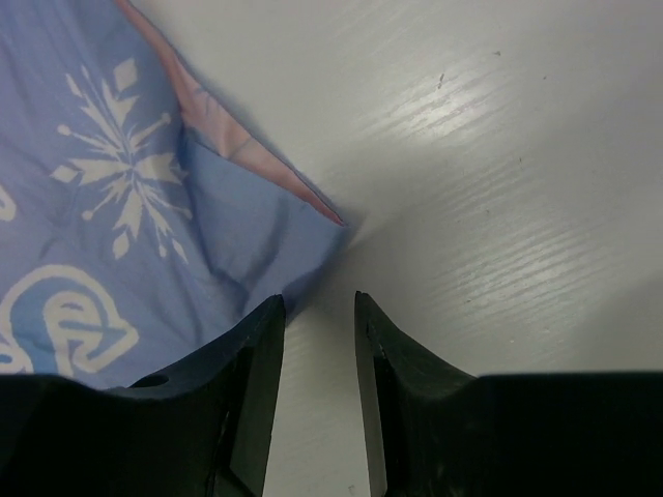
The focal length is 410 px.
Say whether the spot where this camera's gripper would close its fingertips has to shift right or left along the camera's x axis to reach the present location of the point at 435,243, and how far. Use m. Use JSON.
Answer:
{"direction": "right", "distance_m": 0.042}

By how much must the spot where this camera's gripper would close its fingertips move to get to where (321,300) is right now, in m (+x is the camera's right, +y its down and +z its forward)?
(0.001, 0.000, 0.007)

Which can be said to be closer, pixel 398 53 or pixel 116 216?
pixel 398 53

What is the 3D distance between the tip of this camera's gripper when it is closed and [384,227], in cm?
3.7

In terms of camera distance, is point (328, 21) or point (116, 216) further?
point (116, 216)

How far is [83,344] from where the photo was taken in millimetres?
172

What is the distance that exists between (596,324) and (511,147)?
0.231 ft

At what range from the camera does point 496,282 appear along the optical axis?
5.77 inches

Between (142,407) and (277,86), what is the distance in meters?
0.124

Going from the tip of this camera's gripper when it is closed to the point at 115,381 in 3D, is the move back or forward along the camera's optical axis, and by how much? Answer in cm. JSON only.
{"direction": "forward", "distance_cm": 2.4}

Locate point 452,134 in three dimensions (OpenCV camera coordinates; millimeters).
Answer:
(40, -40, 139)

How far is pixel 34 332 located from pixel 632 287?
23.5 centimetres

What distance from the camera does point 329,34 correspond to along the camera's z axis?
13.8 centimetres

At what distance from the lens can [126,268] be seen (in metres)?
0.162

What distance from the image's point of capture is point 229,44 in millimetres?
142

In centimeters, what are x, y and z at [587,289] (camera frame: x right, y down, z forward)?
(8.9, 1.3, 14.3)

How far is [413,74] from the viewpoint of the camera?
137mm

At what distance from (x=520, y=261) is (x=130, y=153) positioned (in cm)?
14.8

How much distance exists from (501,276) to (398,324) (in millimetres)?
41

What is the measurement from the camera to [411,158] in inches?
5.60

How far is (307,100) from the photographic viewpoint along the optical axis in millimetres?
143

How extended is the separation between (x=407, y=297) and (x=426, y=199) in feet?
0.120

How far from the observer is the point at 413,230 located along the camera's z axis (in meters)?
0.147

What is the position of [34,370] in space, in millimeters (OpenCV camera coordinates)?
(-131, 52, 177)
